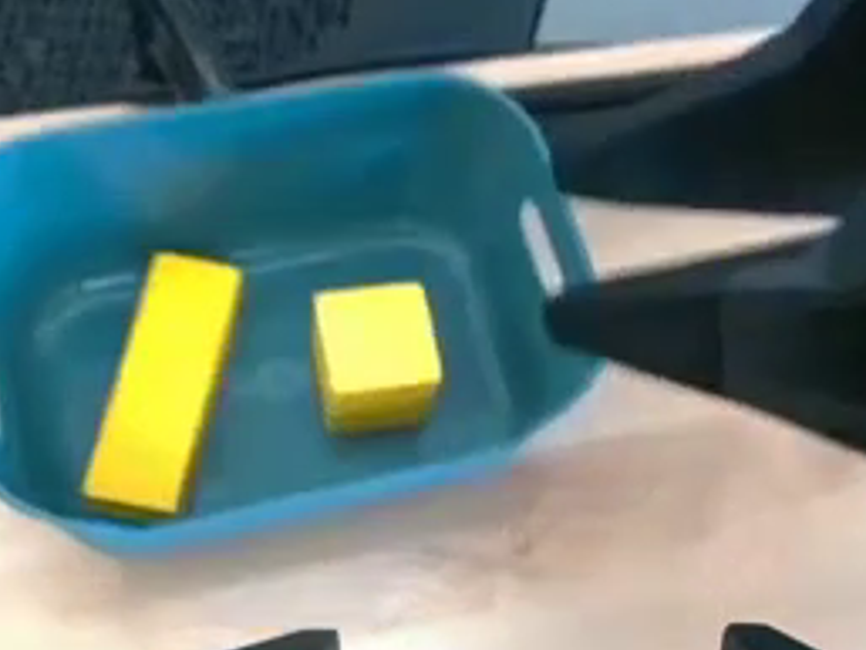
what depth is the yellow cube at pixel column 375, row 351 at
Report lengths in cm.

29.6 centimetres

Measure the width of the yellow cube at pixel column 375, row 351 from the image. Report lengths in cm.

3.4 centimetres

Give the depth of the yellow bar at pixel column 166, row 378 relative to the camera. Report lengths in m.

0.302 metres

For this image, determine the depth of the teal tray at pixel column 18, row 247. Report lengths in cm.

29.5 centimetres

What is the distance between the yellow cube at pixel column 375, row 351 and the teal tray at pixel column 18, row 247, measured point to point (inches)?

4.0 inches

